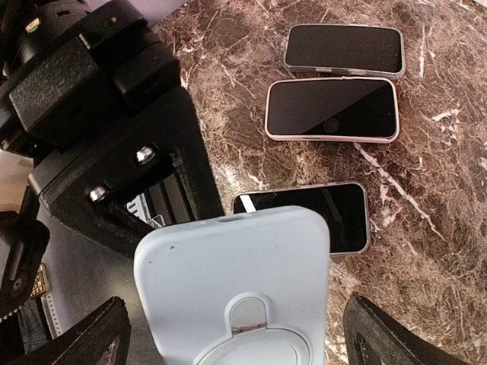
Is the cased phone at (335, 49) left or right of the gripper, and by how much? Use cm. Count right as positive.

+11.9

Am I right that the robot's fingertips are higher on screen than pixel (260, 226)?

no

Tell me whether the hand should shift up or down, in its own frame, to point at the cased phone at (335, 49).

up

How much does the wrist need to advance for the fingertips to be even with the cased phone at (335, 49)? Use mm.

254

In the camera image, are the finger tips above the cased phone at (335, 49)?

no

